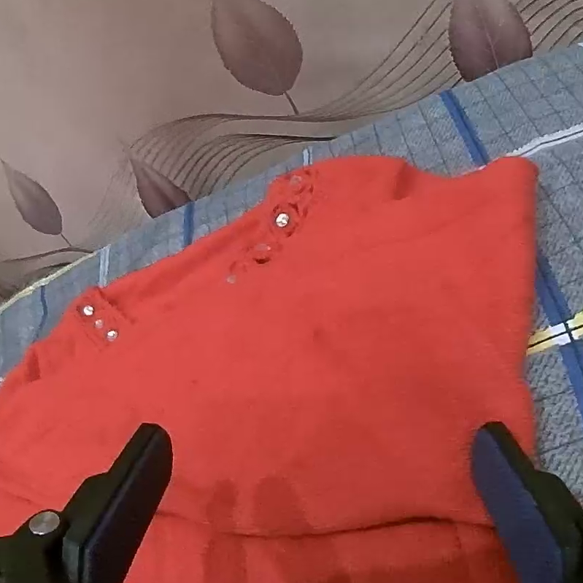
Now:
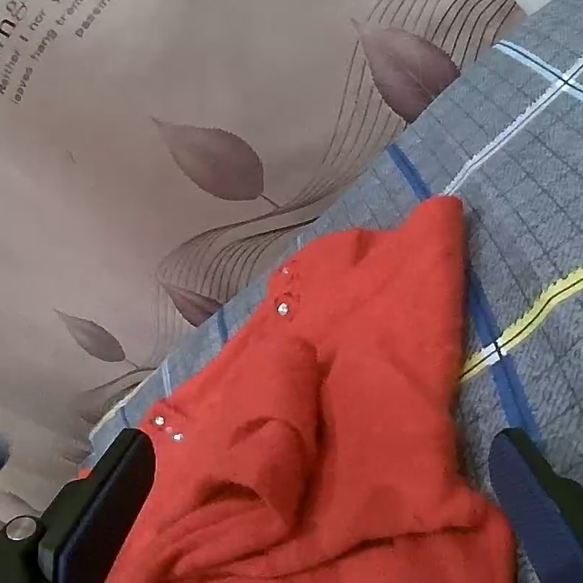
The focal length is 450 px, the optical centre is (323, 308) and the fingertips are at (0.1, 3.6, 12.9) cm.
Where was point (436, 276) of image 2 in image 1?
[516, 237]
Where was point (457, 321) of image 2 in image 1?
[532, 290]
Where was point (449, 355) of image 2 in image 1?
[524, 324]
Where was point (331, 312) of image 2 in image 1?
[356, 239]
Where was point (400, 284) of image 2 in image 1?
[464, 233]
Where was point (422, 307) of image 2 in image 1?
[498, 265]
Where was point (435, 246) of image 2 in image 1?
[517, 208]
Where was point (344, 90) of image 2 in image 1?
[415, 21]
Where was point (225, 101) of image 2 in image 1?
out of view
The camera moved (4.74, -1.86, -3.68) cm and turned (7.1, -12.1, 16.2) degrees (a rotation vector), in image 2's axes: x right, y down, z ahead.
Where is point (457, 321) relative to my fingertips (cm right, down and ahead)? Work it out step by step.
Same point in image 1: (532, 290)
Lens distortion: significant, but it mostly cancels in the depth
With the camera's turn undone = (532, 290) rotated by (-7.1, 12.1, -16.2) degrees = (652, 267)
Shift in x = 652 - 457 = 195 px
Pixels from centre = 652 - 323 = 329 px
Depth = (focal length * move right - pixels from centre * move ahead) / shift = (450 * 4.74 - 329 * (-3.68)) / 195 = (2133 - (-1210.72)) / 195 = 3343.72 / 195 = 17.1 cm
Right of the camera ~ 5.3 cm
Down from the camera ~ 0.5 cm
From the fingertips = (right, down, depth) - fingertips = (5.3, 0.5, 17.1) - (0.1, 3.6, 12.9) = (5.2, -3.1, 4.2) cm
Would closing now pinch that exact spot? no
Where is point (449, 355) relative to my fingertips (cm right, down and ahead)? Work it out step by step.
Same point in image 1: (524, 324)
Lens distortion: significant, but it mostly cancels in the depth
With the camera's turn undone = (524, 324) rotated by (-7.1, 12.1, -16.2) degrees = (656, 306)
Shift in x = 656 - 449 = 207 px
Pixels from centre = 656 - 323 = 333 px
Depth = (focal length * move right - pixels from centre * move ahead) / shift = (450 * 4.74 - 333 * (-3.68)) / 207 = (2133 - (-1225.44)) / 207 = 3358.44 / 207 = 16.2 cm
Right of the camera ~ 4.7 cm
Down from the camera ~ 1.8 cm
From the fingertips = (right, down, depth) - fingertips = (4.7, 1.8, 16.2) - (0.1, 3.6, 12.9) = (4.6, -1.8, 3.3) cm
Would closing now pinch that exact spot? no
